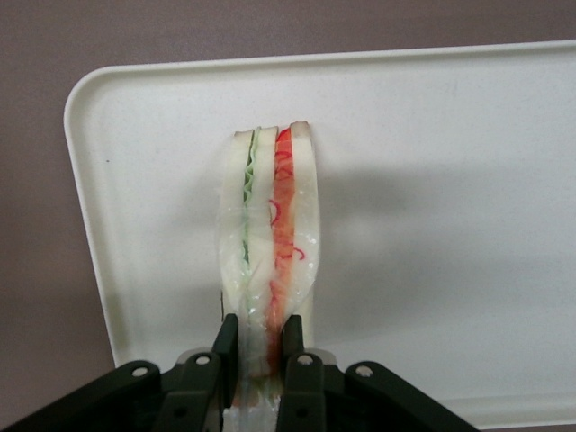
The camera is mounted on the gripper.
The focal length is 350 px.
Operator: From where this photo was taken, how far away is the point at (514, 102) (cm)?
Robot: 21.4 cm
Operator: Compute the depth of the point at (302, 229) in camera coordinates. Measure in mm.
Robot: 160 mm
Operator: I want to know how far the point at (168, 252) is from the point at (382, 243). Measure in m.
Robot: 0.143 m
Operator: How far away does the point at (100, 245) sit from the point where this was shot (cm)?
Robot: 22.5 cm
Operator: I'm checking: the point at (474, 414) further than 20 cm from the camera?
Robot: yes
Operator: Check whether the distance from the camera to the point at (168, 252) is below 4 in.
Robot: no
